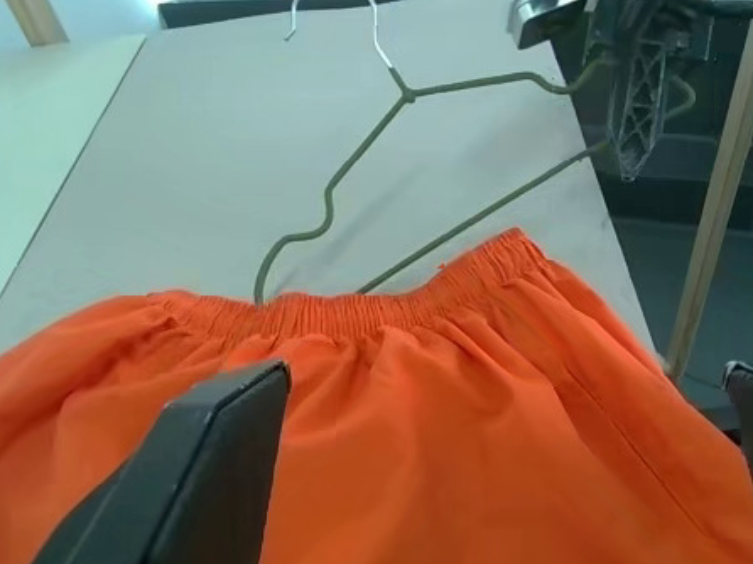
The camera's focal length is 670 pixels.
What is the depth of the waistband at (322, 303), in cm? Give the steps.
Actual size ≈ 19.1 cm
Edge pixels: (185, 328), (549, 262)
Apparent size = √((549 - 185)² + (328 - 262)²) = 370 px
Depth = focal length × actual size / apparent size = 670 × 19.1 / 370 = 34.6 cm
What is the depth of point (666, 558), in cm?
24.5
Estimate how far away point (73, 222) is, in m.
0.462
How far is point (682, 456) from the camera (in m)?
0.268
